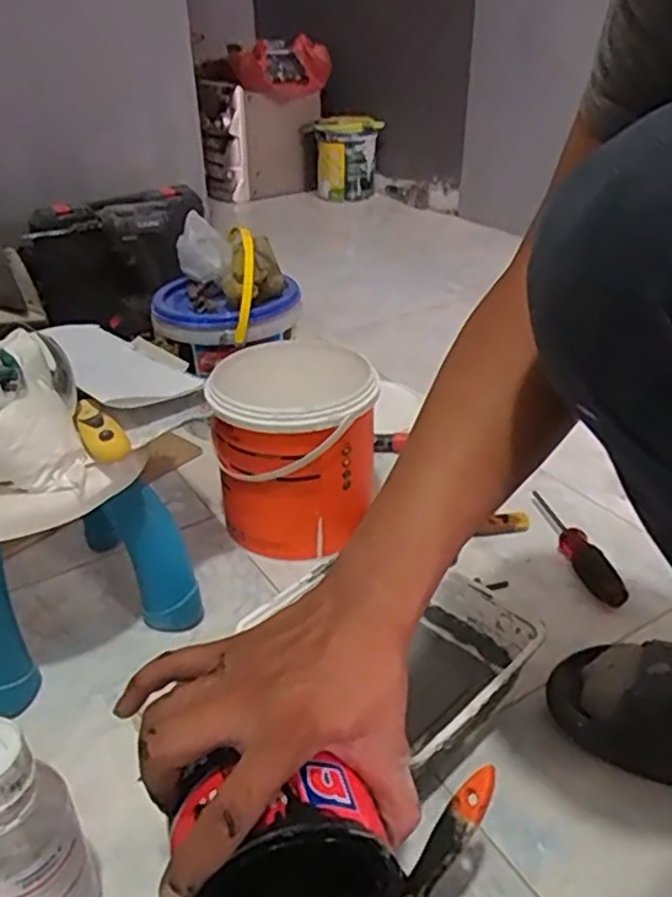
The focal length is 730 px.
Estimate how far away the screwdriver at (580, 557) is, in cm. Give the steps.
Edges: (533, 490), (621, 606)
Real size across the line of sight: about 15.6 cm
Apparent size = sqrt((621 - 533)^2 + (606 - 490)^2) = 146 px
Distance = focal length * real size / apparent size = 730 * 15.6 / 146 = 78.0 cm
